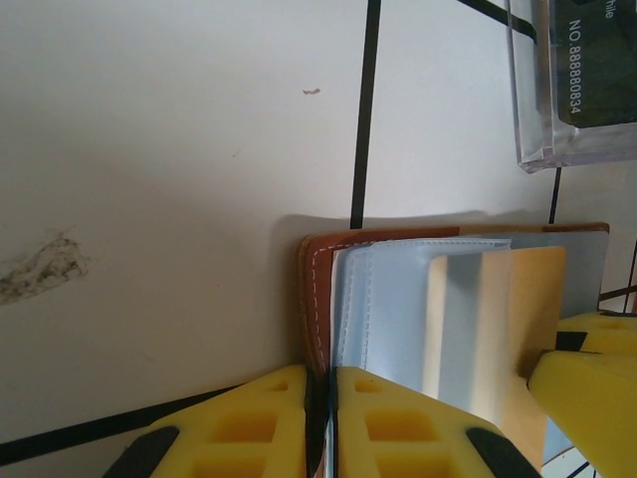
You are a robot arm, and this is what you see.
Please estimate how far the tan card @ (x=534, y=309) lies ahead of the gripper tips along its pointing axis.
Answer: 3.5 centimetres.
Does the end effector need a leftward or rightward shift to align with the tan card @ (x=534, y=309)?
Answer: Right.
